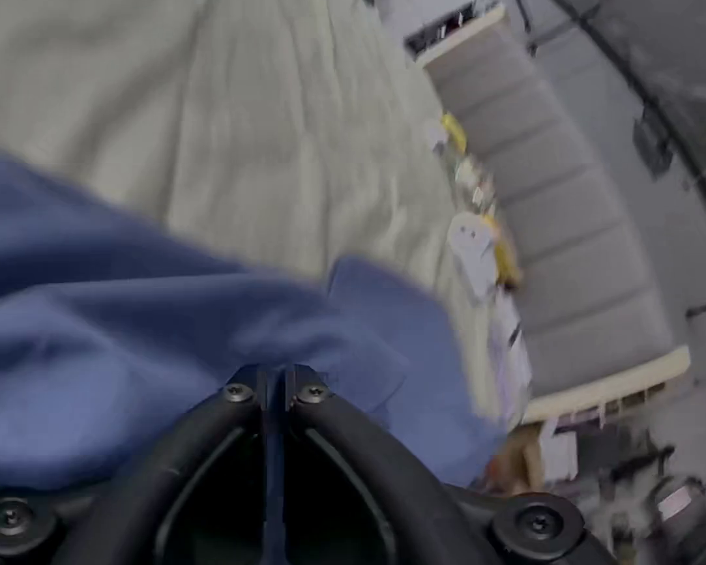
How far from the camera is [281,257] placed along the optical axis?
8.27 inches

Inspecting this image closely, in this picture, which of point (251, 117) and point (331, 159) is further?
point (331, 159)

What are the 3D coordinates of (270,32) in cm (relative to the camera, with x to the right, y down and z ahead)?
(-7.1, -23.2, 28.6)

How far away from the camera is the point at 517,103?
3.014ft

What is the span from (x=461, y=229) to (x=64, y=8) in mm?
568

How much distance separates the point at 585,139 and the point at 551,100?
15.5cm

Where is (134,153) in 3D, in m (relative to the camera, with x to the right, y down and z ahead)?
(-0.094, -0.054, 0.134)

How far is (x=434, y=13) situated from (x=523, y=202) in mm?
2327

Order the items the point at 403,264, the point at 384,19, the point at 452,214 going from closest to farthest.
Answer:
1. the point at 403,264
2. the point at 452,214
3. the point at 384,19

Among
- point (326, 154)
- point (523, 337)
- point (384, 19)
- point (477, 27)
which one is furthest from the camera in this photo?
point (384, 19)

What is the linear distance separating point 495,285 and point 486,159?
40.2 centimetres

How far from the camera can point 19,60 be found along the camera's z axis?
0.286 ft

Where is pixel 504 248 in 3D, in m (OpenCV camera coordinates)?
(0.304, -0.056, 0.710)

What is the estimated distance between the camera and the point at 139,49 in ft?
0.484

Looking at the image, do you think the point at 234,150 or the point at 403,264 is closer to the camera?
the point at 234,150

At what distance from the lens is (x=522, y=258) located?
2.814 feet

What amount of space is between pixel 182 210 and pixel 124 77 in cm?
7.5

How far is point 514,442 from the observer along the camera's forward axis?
6.270ft

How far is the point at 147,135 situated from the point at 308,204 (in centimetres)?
12.6

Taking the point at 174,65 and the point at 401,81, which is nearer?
the point at 174,65

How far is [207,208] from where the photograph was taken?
16.9 cm

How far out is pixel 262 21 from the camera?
0.282 m

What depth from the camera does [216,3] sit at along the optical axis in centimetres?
22.5
